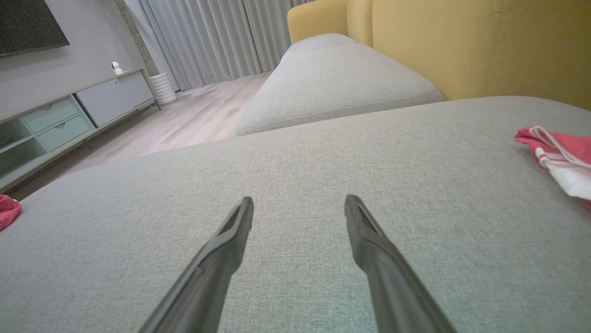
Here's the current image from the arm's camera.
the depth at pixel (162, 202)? roughly 27.7 centimeters
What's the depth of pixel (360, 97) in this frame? roughly 56.6 centimeters
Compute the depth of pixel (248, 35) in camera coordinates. roughly 313.1 centimeters
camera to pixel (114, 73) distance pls roughly 246.6 centimeters
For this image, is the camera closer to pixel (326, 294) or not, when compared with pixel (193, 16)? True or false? true
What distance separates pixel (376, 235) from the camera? roughly 8.3 centimeters
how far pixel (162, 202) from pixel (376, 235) roughly 27.4 centimeters
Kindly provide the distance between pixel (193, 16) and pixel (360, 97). roughly 356.4 centimeters
